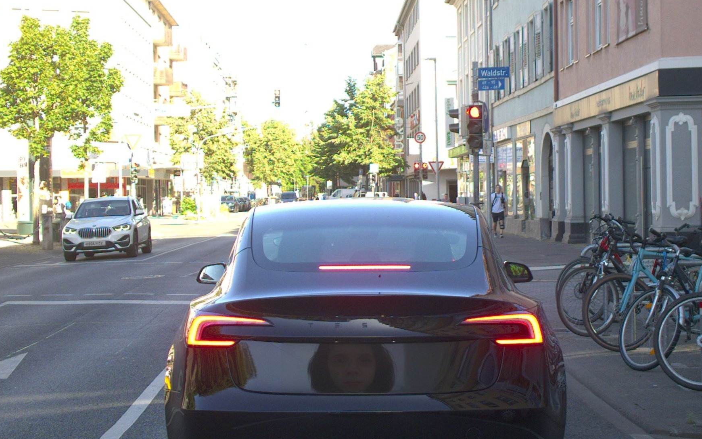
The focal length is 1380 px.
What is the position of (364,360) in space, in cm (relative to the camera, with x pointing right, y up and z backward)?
(6, -58, -575)

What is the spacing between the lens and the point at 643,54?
2994cm

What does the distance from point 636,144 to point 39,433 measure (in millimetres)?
25189

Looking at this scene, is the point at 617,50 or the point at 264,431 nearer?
the point at 264,431

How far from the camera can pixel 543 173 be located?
4874 cm

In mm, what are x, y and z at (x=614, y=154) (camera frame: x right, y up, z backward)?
(6216, 1529, -32573)

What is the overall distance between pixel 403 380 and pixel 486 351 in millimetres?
365

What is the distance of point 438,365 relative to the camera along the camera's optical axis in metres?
5.50

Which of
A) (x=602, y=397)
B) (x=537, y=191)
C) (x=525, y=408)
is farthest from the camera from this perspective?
(x=537, y=191)

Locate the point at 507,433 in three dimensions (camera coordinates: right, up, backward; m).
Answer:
(0.66, -0.89, -5.80)

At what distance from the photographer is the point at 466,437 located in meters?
5.72

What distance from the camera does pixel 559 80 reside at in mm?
41289

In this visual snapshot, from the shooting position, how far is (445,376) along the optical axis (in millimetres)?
5725

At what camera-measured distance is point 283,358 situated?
19.0 ft

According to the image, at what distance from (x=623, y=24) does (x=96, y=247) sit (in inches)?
551

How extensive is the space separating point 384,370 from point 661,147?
22875 mm

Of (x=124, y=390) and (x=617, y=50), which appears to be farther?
(x=617, y=50)

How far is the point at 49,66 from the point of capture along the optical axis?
1712 inches

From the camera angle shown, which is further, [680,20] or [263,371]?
[680,20]

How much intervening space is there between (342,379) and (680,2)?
22867mm

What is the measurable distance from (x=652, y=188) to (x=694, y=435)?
72.4 feet

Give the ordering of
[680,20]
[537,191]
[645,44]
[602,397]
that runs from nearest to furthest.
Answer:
[602,397] < [680,20] < [645,44] < [537,191]

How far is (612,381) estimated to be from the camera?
1082 cm
